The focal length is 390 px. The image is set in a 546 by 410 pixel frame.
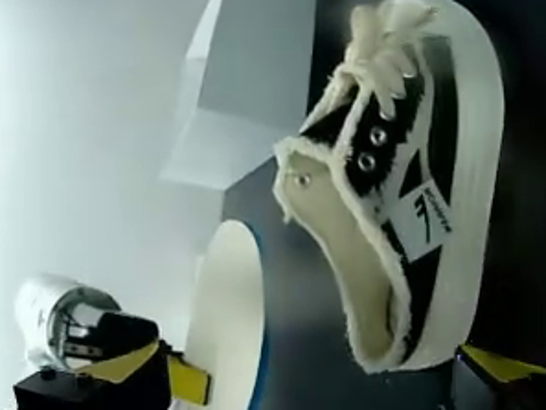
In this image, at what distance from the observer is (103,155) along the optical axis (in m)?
1.558

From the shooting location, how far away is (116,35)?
1627 mm

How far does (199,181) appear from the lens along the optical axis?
759mm

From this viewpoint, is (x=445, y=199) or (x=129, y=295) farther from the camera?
(x=129, y=295)

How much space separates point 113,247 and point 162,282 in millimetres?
258

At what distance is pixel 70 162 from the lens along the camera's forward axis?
1.502m

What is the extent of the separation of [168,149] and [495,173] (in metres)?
1.586

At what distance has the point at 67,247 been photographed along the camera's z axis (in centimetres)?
144.9

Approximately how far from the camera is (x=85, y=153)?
153.0 cm

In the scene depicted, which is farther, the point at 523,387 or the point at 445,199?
the point at 445,199

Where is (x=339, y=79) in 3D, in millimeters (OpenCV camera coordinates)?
(40, -79, 233)

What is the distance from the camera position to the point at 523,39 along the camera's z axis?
19.1 centimetres

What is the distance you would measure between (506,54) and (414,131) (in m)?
0.093

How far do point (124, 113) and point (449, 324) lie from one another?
1.673 metres

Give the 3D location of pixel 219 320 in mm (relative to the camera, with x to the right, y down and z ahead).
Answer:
(-34, 72, 236)

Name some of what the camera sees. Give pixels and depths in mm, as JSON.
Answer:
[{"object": "insole", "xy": [219, 398], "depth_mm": 212}, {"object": "shoe", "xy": [407, 201], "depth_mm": 193}]

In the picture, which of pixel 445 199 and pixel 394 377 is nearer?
pixel 445 199

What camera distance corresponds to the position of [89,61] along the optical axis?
1.576 metres
